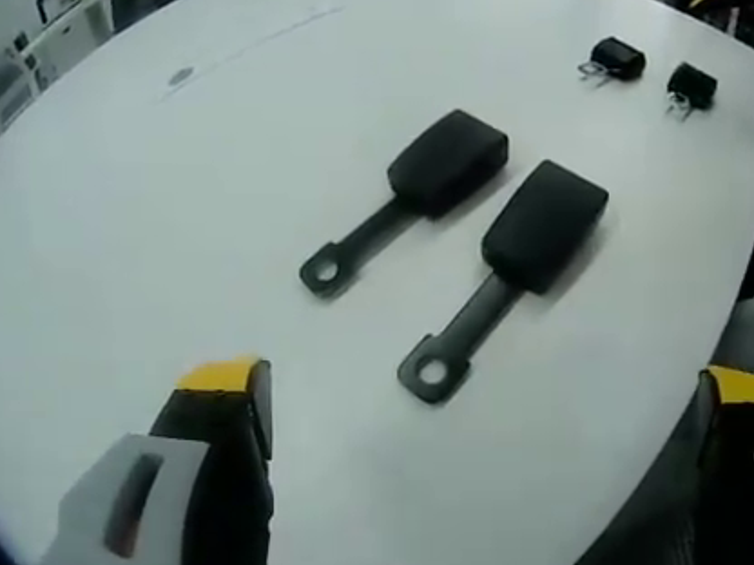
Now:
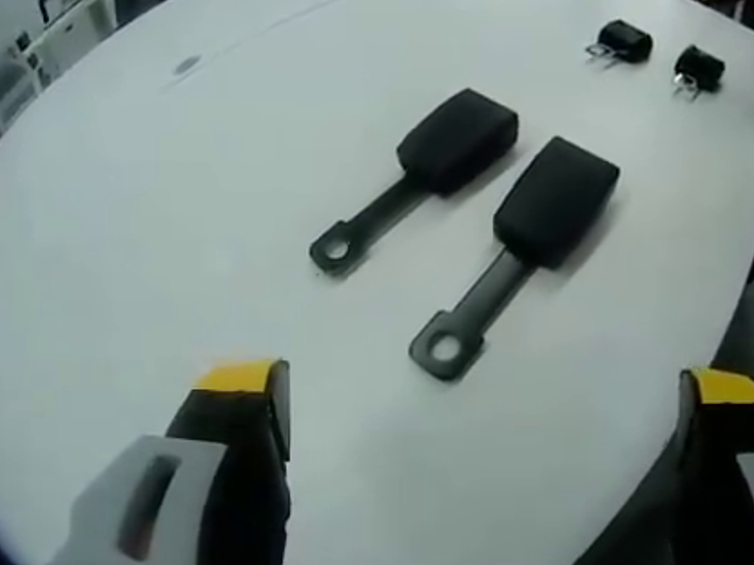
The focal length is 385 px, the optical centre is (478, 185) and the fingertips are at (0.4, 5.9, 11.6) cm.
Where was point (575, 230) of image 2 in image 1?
[563, 254]
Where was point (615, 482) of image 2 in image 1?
[610, 485]
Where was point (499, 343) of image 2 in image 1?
[486, 365]
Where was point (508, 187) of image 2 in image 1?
[497, 210]
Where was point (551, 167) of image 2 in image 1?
[540, 190]
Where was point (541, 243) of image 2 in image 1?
[528, 267]
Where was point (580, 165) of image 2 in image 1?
[569, 189]
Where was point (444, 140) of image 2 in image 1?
[434, 163]
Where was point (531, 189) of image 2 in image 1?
[520, 212]
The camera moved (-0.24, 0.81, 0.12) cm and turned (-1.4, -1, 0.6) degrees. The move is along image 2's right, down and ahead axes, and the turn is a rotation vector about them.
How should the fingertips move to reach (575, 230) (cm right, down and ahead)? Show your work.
In image 1: (563, 254)
Lens distortion: small
Without the rotation = (563, 254) rotated by (1.4, 1, -0.6) degrees = (570, 244)
Parallax in y = 244 − 230 = 14 px
Pixels from centre = 244 − 185 = 59 px
Depth = (focal length × move down − pixels from centre × move ahead) ÷ parallax = (385 × 0.81 − 59 × 0.12) ÷ 14 = (311.85 − 7.08) ÷ 14 = 304.77 ÷ 14 = 21.8 cm
Right of the camera ≈ 5.7 cm
Down from the camera ≈ 2.6 cm
From the fingertips = (right, down, depth) − fingertips = (5.7, 2.6, 21.8) − (0.4, 5.9, 11.6) = (5.3, -3.3, 10.2) cm
Would the fingertips close on that exact spot? no
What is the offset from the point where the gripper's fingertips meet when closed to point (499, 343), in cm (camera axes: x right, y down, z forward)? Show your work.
In image 1: (486, 365)
Lens distortion: too large to triangulate
Depth ≈ 19.1 cm
Right of the camera ≈ 1.1 cm
Down from the camera ≈ 8.3 cm
From the fingertips = (right, down, depth) − fingertips = (1.1, 8.3, 19.1) − (0.4, 5.9, 11.6) = (0.7, 2.4, 7.5) cm
Would the fingertips close on that exact spot? no
